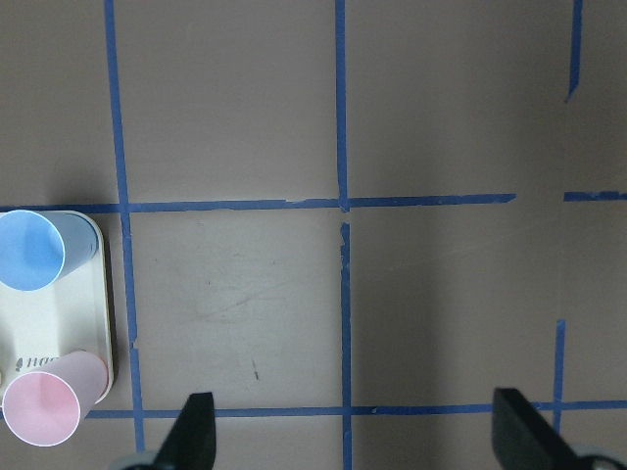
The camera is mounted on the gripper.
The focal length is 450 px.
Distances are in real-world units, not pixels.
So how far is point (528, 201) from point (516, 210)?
1.6 cm

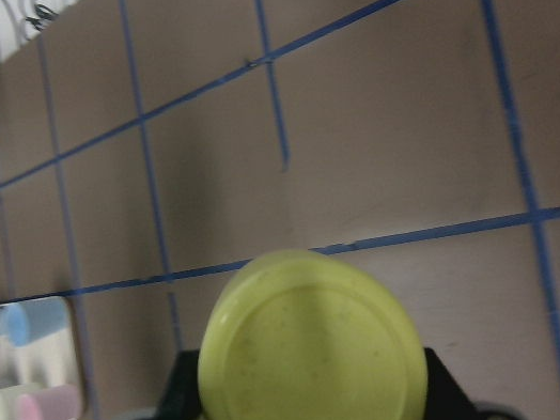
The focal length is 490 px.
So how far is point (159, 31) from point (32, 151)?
33.2 cm

